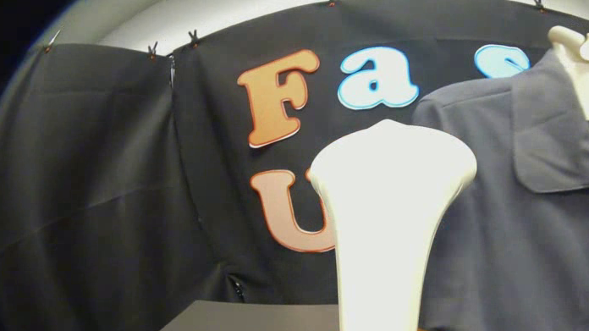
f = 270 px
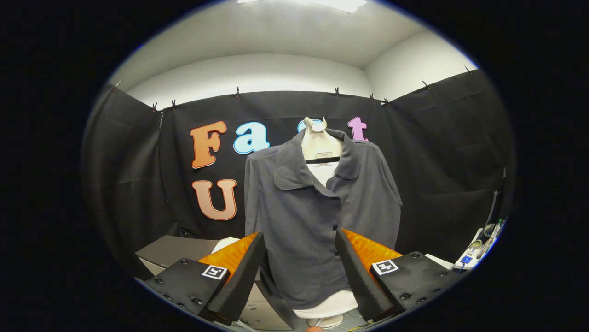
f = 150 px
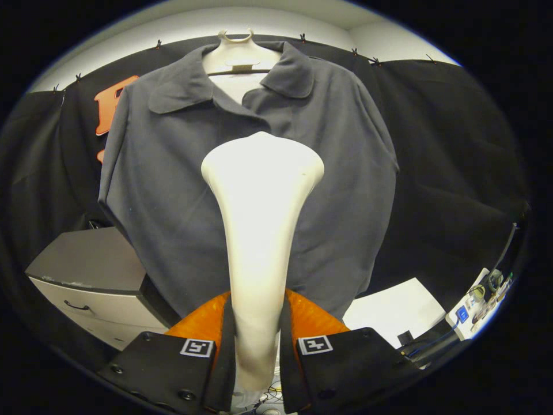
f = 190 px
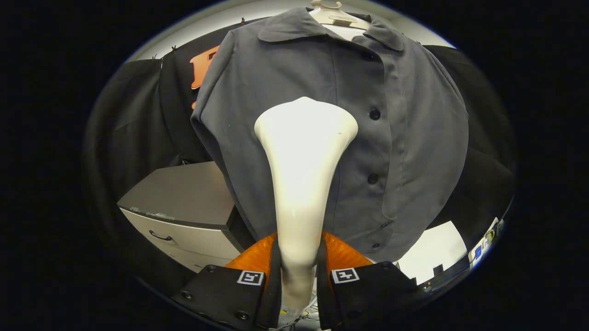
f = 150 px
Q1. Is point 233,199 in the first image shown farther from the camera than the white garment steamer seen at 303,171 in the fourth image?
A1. yes

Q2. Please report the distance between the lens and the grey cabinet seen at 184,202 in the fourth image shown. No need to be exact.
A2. 270 millimeters

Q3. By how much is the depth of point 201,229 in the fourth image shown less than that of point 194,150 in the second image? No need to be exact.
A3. 637 millimeters

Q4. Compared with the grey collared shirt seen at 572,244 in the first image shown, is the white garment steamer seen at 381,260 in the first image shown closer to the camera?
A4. yes

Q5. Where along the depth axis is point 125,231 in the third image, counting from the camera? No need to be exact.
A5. 199 millimeters

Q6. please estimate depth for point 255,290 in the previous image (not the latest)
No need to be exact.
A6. 103 millimeters

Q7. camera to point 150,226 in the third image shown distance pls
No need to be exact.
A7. 224 millimeters

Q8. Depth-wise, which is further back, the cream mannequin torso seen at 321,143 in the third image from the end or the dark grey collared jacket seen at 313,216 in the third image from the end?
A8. the cream mannequin torso

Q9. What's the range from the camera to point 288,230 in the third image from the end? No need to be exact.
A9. 342 millimeters

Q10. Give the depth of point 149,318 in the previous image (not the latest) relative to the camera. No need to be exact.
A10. 259 millimeters

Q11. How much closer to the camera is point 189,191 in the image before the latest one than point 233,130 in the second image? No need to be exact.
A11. 714 millimeters

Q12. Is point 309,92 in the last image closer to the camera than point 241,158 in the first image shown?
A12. yes

